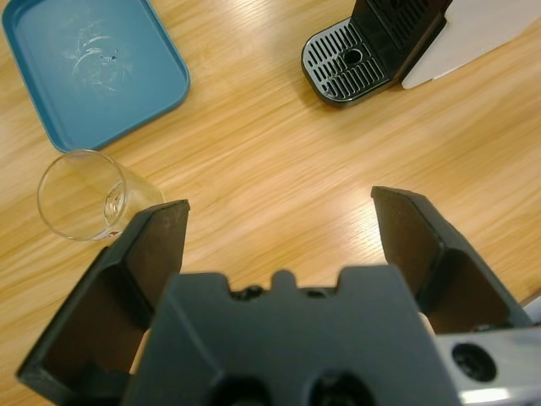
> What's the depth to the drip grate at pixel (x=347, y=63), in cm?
About 26.6 cm
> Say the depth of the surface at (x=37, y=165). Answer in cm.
About 27.7 cm
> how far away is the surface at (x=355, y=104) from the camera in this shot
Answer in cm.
About 28.1 cm
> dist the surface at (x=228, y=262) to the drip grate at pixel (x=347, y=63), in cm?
About 24.7 cm
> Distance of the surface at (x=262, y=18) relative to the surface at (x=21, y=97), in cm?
About 29.9 cm
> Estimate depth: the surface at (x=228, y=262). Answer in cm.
About 27.1 cm
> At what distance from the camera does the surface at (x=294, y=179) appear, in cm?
About 28.0 cm
